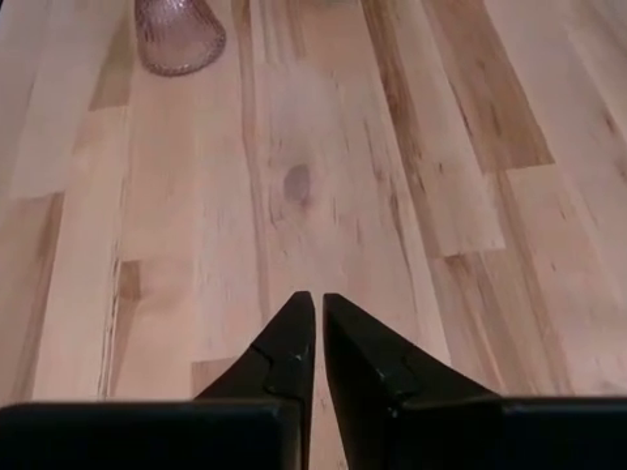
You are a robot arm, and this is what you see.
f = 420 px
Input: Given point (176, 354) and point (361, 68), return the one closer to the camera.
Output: Point (176, 354).
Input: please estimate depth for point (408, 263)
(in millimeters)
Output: About 240 mm.
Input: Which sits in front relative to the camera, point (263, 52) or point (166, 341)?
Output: Point (166, 341).
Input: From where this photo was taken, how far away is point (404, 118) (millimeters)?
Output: About 284 mm.
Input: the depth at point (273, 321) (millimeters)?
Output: About 86 mm.
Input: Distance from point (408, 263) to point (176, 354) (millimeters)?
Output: About 136 mm.
